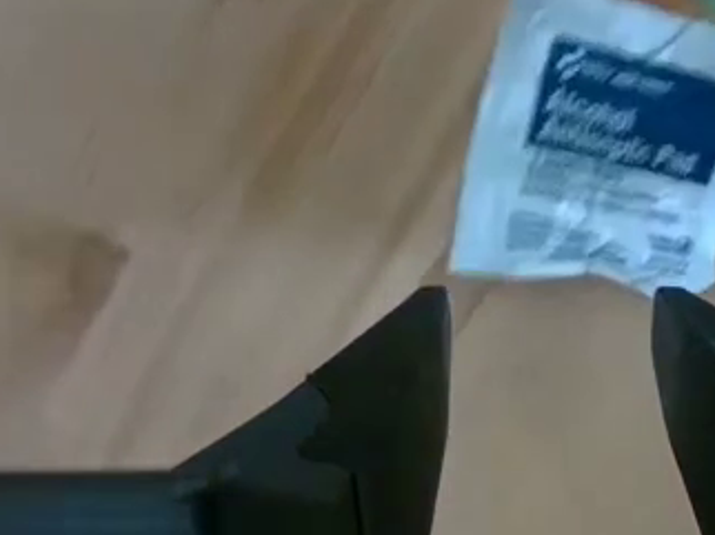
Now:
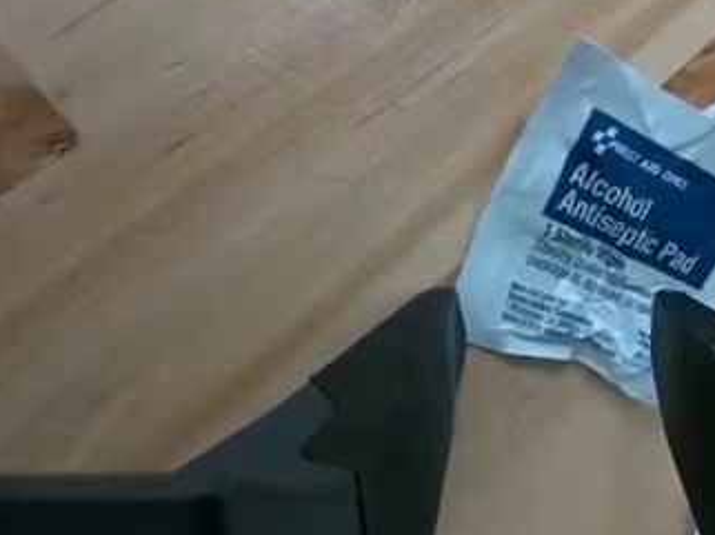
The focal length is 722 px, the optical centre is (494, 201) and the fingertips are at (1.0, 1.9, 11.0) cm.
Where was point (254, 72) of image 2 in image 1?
[224, 146]
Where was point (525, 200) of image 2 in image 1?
[506, 137]
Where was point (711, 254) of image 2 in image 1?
[711, 149]
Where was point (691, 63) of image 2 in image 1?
out of view
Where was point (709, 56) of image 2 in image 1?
out of view
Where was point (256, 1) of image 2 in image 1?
[198, 94]
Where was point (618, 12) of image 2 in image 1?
out of view
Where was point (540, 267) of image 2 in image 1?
[536, 194]
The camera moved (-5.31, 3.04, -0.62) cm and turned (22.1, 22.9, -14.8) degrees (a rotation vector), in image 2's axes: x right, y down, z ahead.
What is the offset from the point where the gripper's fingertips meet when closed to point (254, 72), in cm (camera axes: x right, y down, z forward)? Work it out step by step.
Same point in image 1: (224, 146)
Lens distortion: small
With the camera's turn undone = (224, 146) rotated by (-22.1, -22.9, 14.8) degrees = (-213, 320)
Shift in x = -213 − 254 = -467 px
Pixels from centre = -213 − 494 = -707 px
Depth = (focal length × move right − pixels from centre × move ahead) ÷ shift = (722 × (-5.31) − (-707) × (-0.62)) ÷ (-467) = (-3833.82 − 438.34) ÷ (-467) = -4272.16 ÷ (-467) = 9.1 cm
Right of the camera = (x − centre x) × depth ÷ focal length = (254 − 494) × 9.1 ÷ 722 = -3.0 cm
Down from the camera = (y − centre y) × depth ÷ focal length = (72 − 201) × 9.1 ÷ 722 = -1.6 cm
From the fingertips = (right, down, depth) − fingertips = (-3.0, -1.6, 9.1) − (1.0, 1.9, 11.0) = (-4.0, -3.5, -1.9) cm
Between the fingers? no
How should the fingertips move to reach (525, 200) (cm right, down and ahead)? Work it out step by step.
Same point in image 1: (506, 137)
Lens distortion: small
With the camera's turn undone = (506, 137) rotated by (-22.1, -22.9, 14.8) degrees = (175, 393)
Shift in x = 175 − 525 = -350 px
Pixels from centre = 175 − 494 = -319 px
Depth = (focal length × move right − pixels from centre × move ahead) ÷ shift = (722 × (-5.31) − (-319) × (-0.62)) ÷ (-350) = (-3833.82 − 197.78) ÷ (-350) = -4031.6 ÷ (-350) = 11.5 cm
Right of the camera = (x − centre x) × depth ÷ focal length = (525 − 494) × 11.5 ÷ 722 = 0.5 cm
Down from the camera = (y − centre y) × depth ÷ focal length = (200 − 201) × 11.5 ÷ 722 = 0.0 cm
From the fingertips = (right, down, depth) − fingertips = (0.5, 0.0, 11.5) − (1.0, 1.9, 11.0) = (-0.5, -1.9, 0.5) cm
Between the fingers? maybe
